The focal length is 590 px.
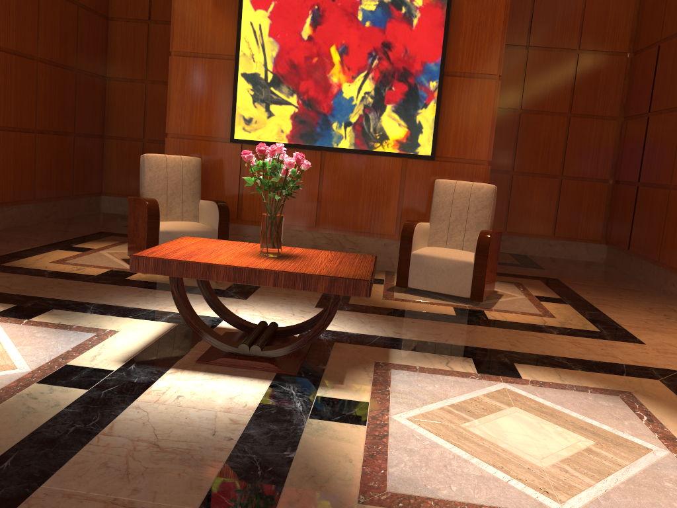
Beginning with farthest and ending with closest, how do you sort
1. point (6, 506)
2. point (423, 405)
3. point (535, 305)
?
point (535, 305) > point (423, 405) > point (6, 506)

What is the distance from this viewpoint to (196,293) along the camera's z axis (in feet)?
14.2

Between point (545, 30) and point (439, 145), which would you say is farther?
point (545, 30)

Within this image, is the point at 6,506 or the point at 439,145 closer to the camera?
the point at 6,506

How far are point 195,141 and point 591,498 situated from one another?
4822mm

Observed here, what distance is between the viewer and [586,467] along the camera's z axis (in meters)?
2.23

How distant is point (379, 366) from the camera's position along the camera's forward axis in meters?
3.13

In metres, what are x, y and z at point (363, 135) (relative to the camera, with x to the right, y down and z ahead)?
(0.24, -0.91, 5.61)

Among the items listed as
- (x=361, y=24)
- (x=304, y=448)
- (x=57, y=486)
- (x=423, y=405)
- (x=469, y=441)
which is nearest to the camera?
(x=57, y=486)

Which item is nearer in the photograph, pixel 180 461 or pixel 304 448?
pixel 180 461

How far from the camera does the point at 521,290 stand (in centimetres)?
548

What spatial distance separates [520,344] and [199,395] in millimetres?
2122

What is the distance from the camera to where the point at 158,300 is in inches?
159

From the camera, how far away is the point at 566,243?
7.77m

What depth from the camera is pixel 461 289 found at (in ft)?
15.5

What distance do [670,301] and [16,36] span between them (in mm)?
7111

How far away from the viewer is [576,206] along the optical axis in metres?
7.66

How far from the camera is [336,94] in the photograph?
220 inches

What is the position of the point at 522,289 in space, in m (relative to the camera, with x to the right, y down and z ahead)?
(1.73, 0.55, 5.52)

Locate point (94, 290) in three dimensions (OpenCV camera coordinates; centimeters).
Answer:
(-173, 42, 416)

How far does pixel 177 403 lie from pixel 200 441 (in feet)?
1.13

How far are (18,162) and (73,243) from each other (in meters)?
1.34

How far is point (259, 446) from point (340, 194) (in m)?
3.78
